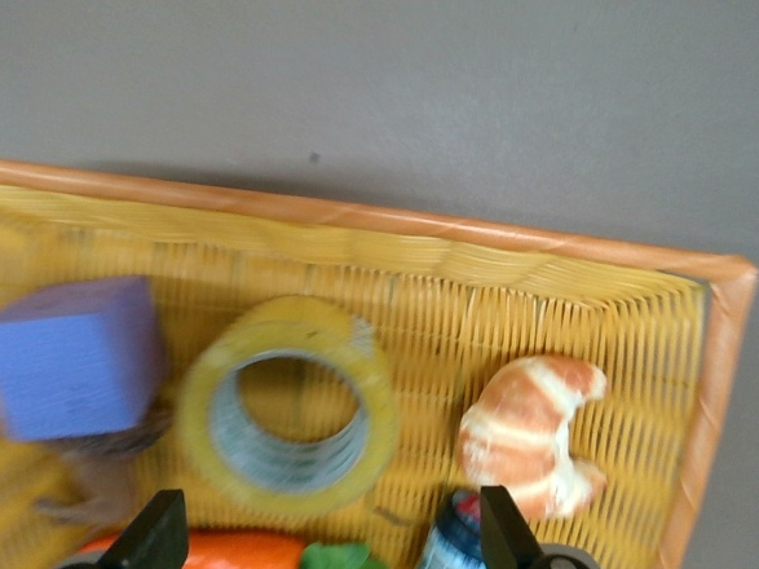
Lining my fingers up with the croissant located at x=533, y=433 takes a sideways move of 98 mm right.
Relative to the jaws and in their own frame, the cube located at x=65, y=353 is 126 mm left, 34 mm up and 68 mm forward.
Relative to the jaws, the side-to-side position of the tape located at x=290, y=402 is 35 mm left.
The forward offset of the croissant located at x=533, y=433 from the gripper's fingertips along the gripper's axis is 94 mm.
